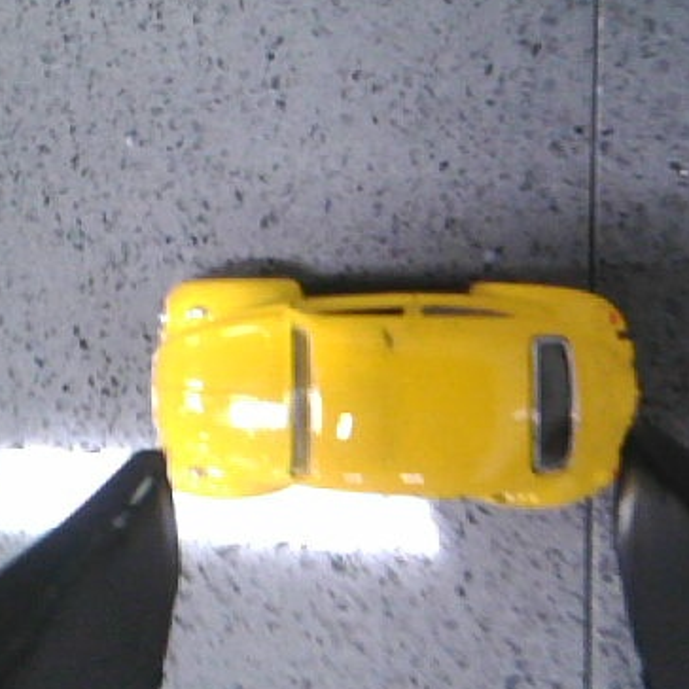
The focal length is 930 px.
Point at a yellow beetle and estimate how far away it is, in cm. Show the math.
Pixel: (493, 390)
Endpoints: (152, 381), (636, 399)
Apparent span = sqrt((636 - 152)^2 + (399 - 381)^2) = 484 px
Real span: about 10.1 cm
Distance from the camera = focal length * real span / apparent span = 930 * 10.1 / 484 = 19.4 cm
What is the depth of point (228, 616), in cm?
21.7
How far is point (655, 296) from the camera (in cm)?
21.4
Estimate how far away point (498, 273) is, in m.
0.22
